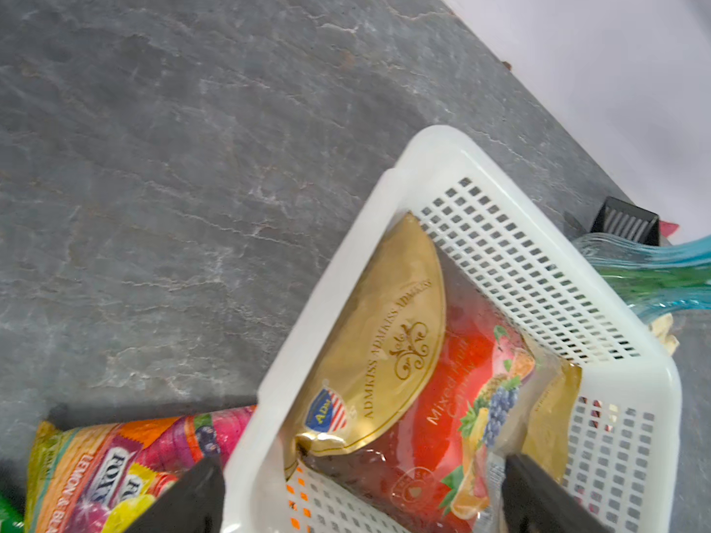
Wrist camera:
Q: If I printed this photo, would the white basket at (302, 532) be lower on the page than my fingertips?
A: yes
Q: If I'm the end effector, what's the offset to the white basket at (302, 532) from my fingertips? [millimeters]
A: 30 millimetres to the left; 101 millimetres down; 38 millimetres forward
